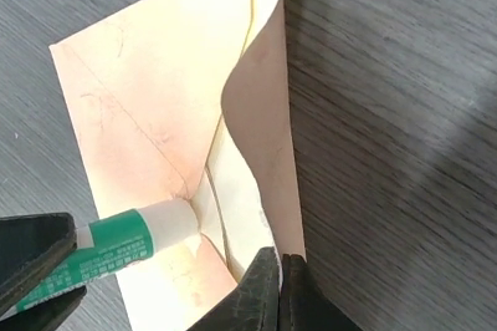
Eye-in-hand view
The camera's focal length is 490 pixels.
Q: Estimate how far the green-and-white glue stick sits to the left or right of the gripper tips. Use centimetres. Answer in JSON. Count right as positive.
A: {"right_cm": -5.3}
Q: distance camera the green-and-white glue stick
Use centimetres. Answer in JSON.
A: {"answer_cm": 16.8}
